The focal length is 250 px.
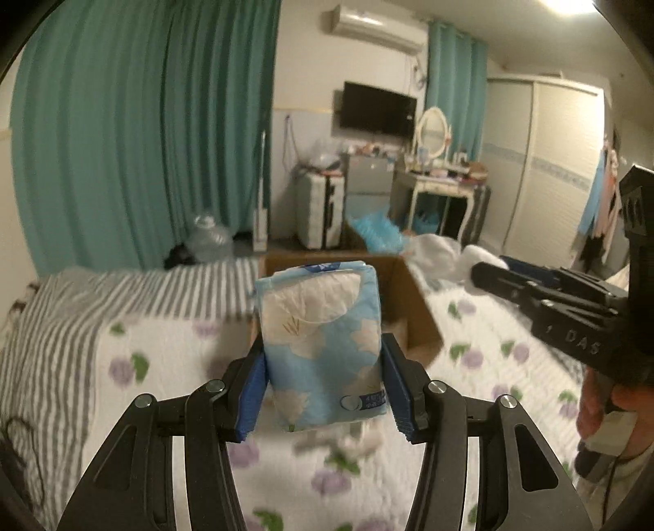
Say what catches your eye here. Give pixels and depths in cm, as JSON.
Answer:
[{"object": "white quilt", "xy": [171, 347], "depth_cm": 30.1}, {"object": "open cardboard box", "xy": [412, 303], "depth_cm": 34.7}, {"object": "striped blanket", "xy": [122, 286], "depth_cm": 40.8}, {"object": "blue flowered tissue pack", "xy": [322, 347], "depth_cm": 10.2}]

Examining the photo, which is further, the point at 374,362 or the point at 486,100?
the point at 486,100

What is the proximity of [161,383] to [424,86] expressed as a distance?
8.988 feet

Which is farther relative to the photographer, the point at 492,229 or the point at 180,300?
the point at 492,229

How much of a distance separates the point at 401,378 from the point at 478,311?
45.1 cm

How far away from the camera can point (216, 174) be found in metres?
1.829

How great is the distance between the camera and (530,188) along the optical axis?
170.5cm

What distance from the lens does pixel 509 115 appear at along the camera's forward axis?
166.9cm

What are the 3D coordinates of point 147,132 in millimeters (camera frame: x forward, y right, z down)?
(1192, -1217, -976)

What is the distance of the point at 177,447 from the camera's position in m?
0.211

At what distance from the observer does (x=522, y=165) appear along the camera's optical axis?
68.08 inches

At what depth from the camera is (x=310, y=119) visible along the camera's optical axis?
176.7 centimetres

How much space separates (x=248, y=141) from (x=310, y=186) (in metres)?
0.709

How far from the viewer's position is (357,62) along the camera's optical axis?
5.101 ft

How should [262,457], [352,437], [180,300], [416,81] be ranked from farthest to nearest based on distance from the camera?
[416,81]
[180,300]
[352,437]
[262,457]

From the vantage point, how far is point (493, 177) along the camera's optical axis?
213.1 centimetres

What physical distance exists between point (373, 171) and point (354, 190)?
21.7 cm

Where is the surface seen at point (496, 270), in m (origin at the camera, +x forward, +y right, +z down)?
(0.139, 0.113, -0.003)
